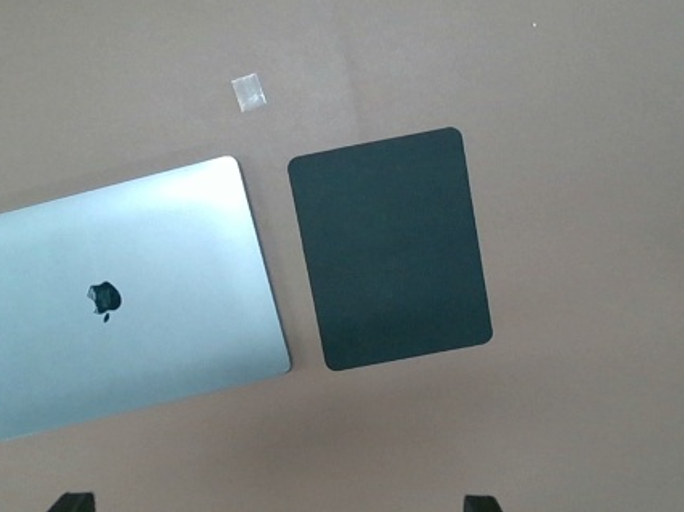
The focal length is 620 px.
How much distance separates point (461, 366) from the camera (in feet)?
1.982

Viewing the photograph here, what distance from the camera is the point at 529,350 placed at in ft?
1.983

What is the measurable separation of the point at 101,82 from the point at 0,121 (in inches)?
4.00

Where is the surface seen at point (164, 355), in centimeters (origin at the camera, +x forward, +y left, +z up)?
(58.4, 16.9, -9.5)

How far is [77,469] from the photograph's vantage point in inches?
23.68

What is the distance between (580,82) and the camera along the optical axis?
1.901 feet

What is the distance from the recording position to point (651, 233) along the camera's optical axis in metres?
0.597

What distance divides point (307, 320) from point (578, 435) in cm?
29.2

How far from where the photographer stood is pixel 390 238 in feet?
1.930

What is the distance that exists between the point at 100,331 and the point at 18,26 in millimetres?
288

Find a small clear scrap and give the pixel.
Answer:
(249, 92)

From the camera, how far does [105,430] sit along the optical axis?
0.598 m

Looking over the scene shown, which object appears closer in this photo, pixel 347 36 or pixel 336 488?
pixel 347 36

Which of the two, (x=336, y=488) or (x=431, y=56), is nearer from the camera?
(x=431, y=56)

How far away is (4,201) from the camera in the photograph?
1.878 feet

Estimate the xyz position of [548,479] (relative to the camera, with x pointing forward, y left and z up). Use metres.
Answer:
(0.619, -0.205, -0.223)

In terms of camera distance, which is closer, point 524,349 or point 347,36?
point 347,36

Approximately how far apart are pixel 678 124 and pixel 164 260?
0.492m
